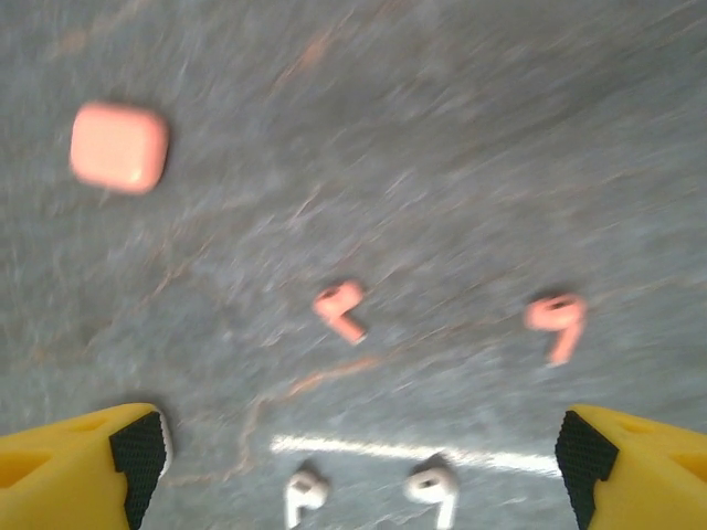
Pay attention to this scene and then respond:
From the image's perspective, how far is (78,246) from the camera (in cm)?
27.9

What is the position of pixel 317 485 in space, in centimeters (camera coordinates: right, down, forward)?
(-2.2, 12.3, 23.5)

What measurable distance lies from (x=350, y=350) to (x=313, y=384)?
0.03 meters

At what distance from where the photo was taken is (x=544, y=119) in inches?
7.90

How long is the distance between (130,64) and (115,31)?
0.02 metres

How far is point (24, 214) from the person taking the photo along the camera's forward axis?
0.951 ft

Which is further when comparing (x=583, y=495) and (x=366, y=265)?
(x=366, y=265)

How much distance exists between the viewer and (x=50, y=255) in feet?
0.94

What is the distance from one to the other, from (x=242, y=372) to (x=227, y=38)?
0.628 feet

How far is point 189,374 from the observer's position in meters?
0.26

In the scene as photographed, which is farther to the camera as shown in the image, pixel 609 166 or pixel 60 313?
pixel 60 313

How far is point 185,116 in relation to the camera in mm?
253

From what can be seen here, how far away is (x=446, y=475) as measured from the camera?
218 mm

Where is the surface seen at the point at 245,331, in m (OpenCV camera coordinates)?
(-0.064, 0.040, 0.248)

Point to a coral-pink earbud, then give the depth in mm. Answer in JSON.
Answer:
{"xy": [340, 311], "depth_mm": 221}

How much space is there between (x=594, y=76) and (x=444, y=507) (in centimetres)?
22.1

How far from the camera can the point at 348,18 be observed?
0.22m

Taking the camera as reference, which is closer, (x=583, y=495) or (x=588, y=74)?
(x=583, y=495)
